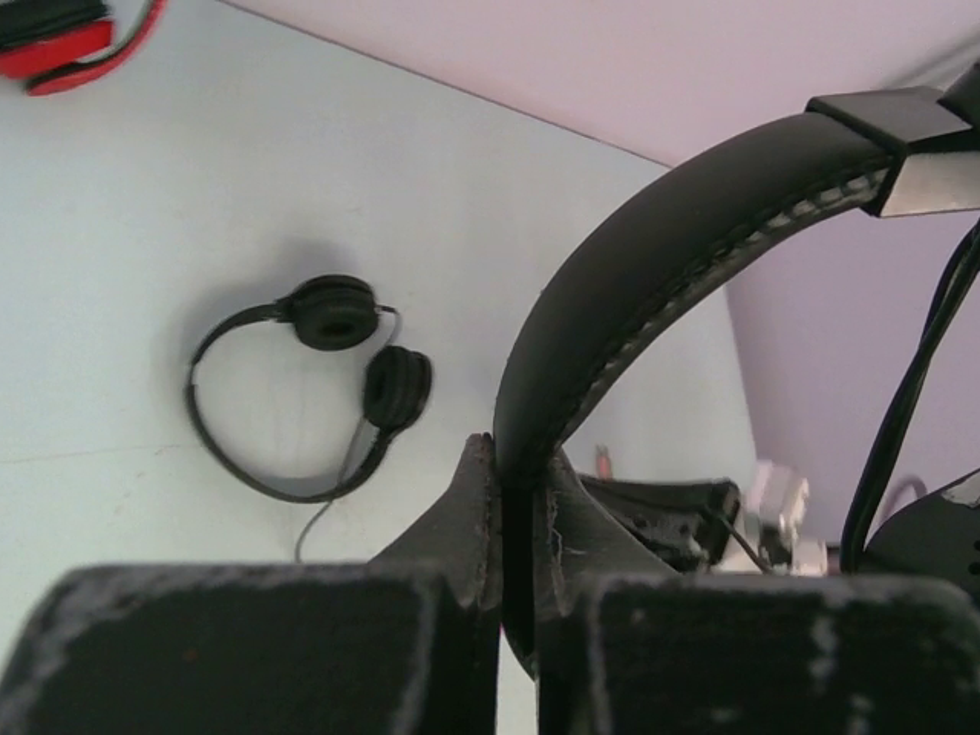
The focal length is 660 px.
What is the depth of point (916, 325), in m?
0.807
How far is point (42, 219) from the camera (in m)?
0.449
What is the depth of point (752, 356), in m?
0.976
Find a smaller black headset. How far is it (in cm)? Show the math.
Position in the image: (329, 310)
Endpoints: (234, 314), (380, 460)
Apparent size = √((380 − 234)² + (460 − 314)²) = 206 px
Actual size ≈ 15.8 cm
Depth = focal length × actual size / apparent size = 660 × 15.8 / 206 = 50.6 cm
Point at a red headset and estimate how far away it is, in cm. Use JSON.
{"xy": [32, 37], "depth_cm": 41.0}
